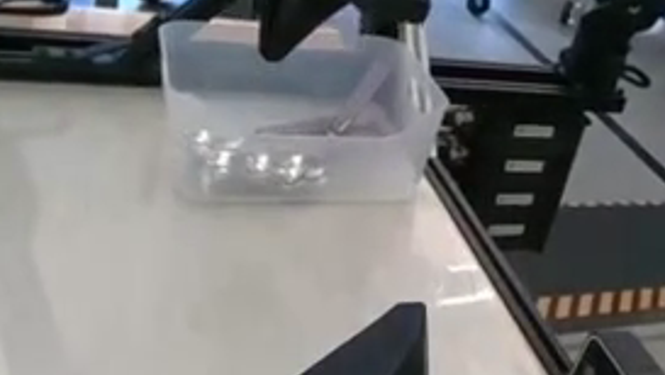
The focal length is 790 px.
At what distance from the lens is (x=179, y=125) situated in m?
0.567

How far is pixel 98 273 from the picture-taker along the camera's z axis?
1.620 feet

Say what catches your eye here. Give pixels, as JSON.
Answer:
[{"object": "container", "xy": [298, 122]}]

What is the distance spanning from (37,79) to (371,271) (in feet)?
1.093

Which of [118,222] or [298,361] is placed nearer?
[298,361]

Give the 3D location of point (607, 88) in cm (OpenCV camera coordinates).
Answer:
(31.3, -11.3, 86.2)

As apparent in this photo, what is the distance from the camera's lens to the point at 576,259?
6.384 feet

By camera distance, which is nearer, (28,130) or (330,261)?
(330,261)

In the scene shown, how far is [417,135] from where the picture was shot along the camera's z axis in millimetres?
603

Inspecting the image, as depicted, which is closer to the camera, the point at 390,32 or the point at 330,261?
the point at 330,261

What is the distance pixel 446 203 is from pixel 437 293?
12.0 centimetres

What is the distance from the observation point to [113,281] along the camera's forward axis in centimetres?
49.1

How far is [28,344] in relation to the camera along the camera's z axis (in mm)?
437

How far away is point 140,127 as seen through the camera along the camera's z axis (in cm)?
65.5

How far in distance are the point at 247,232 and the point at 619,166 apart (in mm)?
2162

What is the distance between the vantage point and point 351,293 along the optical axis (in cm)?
51.4

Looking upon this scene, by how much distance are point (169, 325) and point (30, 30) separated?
36.8 centimetres

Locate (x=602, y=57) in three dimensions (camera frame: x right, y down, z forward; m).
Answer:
(0.297, -0.145, 0.836)
